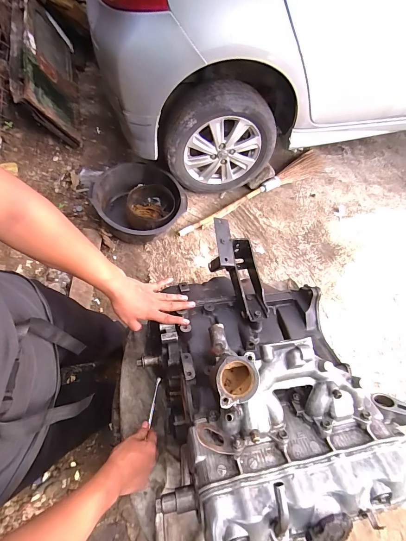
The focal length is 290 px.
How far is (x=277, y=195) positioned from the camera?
170.9cm

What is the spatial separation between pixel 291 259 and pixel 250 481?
50.29 inches

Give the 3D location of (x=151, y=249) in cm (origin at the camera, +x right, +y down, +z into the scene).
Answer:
(-26.4, -10.8, 147.7)

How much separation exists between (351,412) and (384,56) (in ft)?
5.208

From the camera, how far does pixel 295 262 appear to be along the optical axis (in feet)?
5.070

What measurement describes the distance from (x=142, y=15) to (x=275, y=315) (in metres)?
1.066

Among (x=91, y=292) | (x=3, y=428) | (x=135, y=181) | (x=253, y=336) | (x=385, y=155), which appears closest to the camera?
(x=3, y=428)

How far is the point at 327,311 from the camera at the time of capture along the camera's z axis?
4.699ft

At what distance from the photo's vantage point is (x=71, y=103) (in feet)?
5.471

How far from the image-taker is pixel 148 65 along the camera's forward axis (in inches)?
42.30

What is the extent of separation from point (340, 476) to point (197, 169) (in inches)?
54.79

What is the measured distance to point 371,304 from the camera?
1425 millimetres

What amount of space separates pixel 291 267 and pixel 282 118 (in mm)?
833

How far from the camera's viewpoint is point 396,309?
1397 mm

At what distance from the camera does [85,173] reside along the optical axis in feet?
5.234

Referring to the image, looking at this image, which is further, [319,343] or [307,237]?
[307,237]

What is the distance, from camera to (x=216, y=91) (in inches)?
47.31

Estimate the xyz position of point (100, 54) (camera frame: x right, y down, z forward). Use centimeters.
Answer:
(-43.6, -91.8, 122.9)

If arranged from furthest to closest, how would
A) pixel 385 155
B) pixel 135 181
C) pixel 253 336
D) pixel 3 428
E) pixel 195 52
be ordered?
1. pixel 385 155
2. pixel 135 181
3. pixel 195 52
4. pixel 253 336
5. pixel 3 428

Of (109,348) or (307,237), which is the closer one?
(109,348)

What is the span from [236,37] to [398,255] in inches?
51.30

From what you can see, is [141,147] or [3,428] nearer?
[3,428]

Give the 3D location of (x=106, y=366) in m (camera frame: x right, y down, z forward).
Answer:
(-0.405, 0.403, 1.220)
